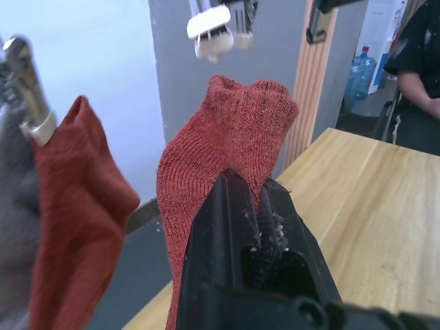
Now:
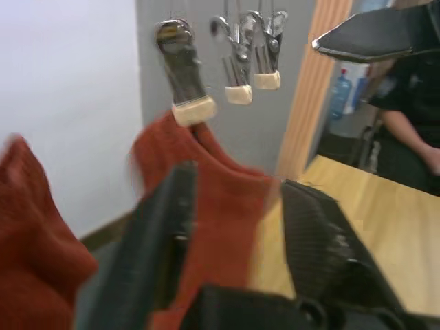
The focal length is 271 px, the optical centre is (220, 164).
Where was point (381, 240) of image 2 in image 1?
[384, 198]
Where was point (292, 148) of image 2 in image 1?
[301, 121]
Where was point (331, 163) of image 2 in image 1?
[340, 134]
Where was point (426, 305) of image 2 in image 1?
[421, 249]
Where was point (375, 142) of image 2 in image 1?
[397, 117]
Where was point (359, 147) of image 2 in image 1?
[381, 124]
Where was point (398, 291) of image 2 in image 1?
[395, 239]
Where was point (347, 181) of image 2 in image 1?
[355, 149]
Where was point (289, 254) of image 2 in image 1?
on the gripper
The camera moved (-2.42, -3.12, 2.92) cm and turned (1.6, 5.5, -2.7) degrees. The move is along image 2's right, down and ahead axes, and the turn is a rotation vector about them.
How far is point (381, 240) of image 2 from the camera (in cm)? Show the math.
Match in image 1: (384, 198)
Lens distortion: small
Corrected for the turn = (384, 198) rotated by (-1.6, -5.5, 2.7) degrees = (349, 211)
Shift in x = 349 - 381 = -32 px
Pixels from centre = 349 - 220 = 129 px
Depth = (focal length * move right - pixels from centre * move ahead) / shift = (271 * (-2.42) - 129 * 2.92) / (-32) = (-655.82 - 376.68) / (-32) = -1032.5 / (-32) = 32.3 cm
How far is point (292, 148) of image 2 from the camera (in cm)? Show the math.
Match in image 1: (301, 121)
Lens distortion: small
Corrected for the turn = (301, 121) rotated by (-1.6, -5.5, 2.7) degrees = (275, 133)
Shift in x = 275 - 292 = -17 px
Pixels from centre = 275 - 220 = 55 px
Depth = (focal length * move right - pixels from centre * move ahead) / shift = (271 * (-2.42) - 55 * 2.92) / (-17) = (-655.82 - 160.6) / (-17) = -816.42 / (-17) = 48.0 cm
